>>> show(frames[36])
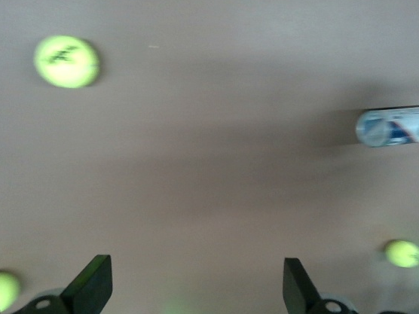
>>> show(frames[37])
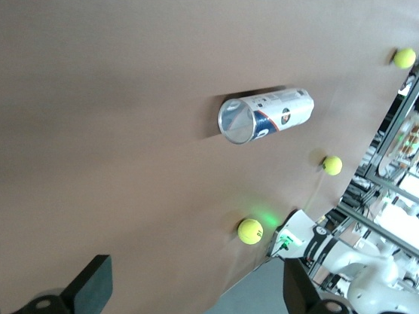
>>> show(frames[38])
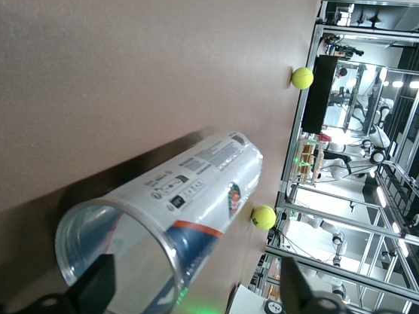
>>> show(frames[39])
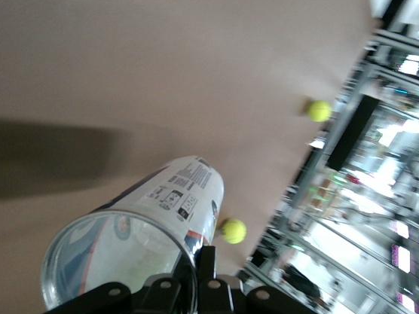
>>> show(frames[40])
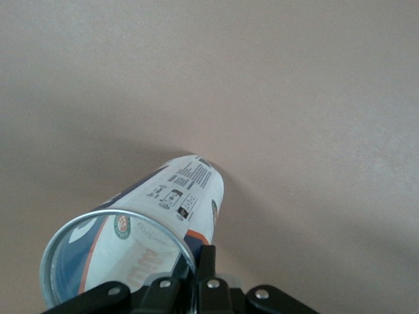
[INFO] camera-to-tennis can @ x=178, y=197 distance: 6.9 in.
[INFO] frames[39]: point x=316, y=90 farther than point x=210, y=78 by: 18.8 in.
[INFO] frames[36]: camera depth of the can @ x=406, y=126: 21.4 in.
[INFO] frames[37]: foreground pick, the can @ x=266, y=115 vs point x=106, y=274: Point x=106, y=274.
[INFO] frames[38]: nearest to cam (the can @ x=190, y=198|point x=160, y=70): The can @ x=190, y=198.
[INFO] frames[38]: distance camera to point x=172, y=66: 9.1 in.
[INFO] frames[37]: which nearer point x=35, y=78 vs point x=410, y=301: Point x=35, y=78.
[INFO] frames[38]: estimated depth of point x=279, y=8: 21.3 in.
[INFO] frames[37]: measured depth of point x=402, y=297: 33.2 in.
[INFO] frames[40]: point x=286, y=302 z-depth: 4.1 in.
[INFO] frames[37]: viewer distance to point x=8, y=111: 10.8 in.
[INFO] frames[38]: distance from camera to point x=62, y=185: 6.1 in.
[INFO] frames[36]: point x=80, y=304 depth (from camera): 4.7 in.
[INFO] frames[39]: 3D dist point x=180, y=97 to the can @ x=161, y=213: 10.0 in.
